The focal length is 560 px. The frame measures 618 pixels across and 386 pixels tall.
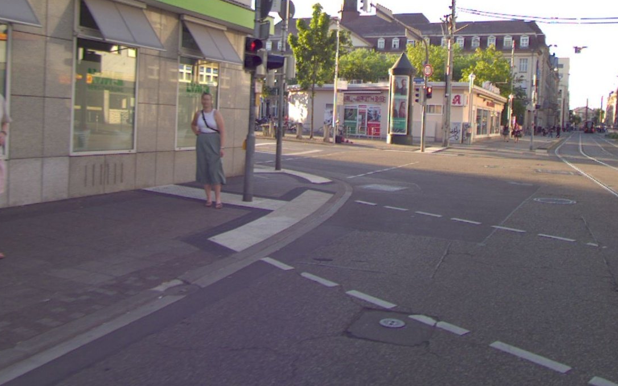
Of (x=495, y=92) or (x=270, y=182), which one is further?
(x=495, y=92)

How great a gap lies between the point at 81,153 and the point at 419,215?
5413 mm

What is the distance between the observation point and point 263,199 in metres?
9.71

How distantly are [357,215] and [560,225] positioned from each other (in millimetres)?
2920

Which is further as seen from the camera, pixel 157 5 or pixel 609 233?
pixel 157 5

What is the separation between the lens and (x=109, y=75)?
366 inches

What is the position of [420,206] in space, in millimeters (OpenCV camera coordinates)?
(1898, 214, 9765)

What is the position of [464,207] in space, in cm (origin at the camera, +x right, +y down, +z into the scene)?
(265, 22, 979)

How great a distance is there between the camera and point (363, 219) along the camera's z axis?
27.4 feet

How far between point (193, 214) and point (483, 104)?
41442 millimetres

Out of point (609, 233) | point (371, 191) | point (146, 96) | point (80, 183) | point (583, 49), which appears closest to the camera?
point (609, 233)

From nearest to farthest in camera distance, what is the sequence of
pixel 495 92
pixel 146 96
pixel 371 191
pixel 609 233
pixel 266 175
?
pixel 609 233
pixel 146 96
pixel 371 191
pixel 266 175
pixel 495 92

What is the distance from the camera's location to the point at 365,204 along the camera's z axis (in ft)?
31.8

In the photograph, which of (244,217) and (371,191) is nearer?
(244,217)

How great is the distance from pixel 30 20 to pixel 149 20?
2712 mm

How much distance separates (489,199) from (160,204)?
6.03m

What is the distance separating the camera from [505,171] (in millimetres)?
16549

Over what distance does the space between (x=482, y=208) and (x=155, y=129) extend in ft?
19.7

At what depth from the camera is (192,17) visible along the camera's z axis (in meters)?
10.9

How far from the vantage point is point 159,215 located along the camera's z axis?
7843 mm

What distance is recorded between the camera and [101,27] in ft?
27.6

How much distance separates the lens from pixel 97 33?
29.1ft

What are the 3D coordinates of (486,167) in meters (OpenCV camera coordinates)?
(5.46, -0.76, 17.61)
